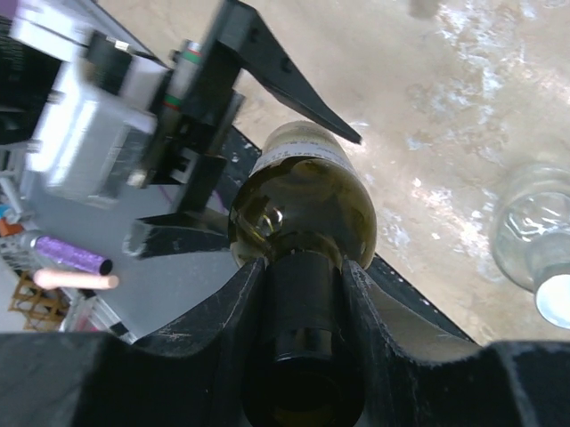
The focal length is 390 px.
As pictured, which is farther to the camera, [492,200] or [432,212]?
[432,212]

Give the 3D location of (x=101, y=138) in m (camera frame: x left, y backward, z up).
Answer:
(0.066, -0.143, 0.027)

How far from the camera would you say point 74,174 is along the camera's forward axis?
14.4 cm

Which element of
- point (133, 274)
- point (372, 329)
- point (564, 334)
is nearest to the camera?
point (372, 329)

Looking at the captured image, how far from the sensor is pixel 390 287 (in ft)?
1.66

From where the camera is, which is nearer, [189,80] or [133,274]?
[189,80]

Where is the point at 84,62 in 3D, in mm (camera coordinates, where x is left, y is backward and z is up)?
(70, -139, 53)

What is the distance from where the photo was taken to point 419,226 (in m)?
0.47

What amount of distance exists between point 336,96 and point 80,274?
2.044 feet

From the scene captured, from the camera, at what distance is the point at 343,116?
489 millimetres

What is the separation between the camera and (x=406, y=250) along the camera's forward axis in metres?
0.49

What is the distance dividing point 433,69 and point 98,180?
39.1 centimetres

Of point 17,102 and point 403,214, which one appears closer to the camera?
point 17,102

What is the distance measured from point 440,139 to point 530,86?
10.2 cm

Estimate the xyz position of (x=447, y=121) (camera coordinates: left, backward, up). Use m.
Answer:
(-0.185, -0.429, 0.105)

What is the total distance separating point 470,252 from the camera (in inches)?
17.72

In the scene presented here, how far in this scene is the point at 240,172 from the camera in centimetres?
58.3

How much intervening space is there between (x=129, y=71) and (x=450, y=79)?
1.230 feet

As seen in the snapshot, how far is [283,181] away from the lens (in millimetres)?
170

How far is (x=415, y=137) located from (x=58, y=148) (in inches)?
15.57

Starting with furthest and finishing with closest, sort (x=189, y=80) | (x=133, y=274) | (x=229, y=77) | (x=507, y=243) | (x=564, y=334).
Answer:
(x=133, y=274) > (x=564, y=334) > (x=507, y=243) > (x=229, y=77) > (x=189, y=80)

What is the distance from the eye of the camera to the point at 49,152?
5.51 inches

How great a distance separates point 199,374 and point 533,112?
0.44 m
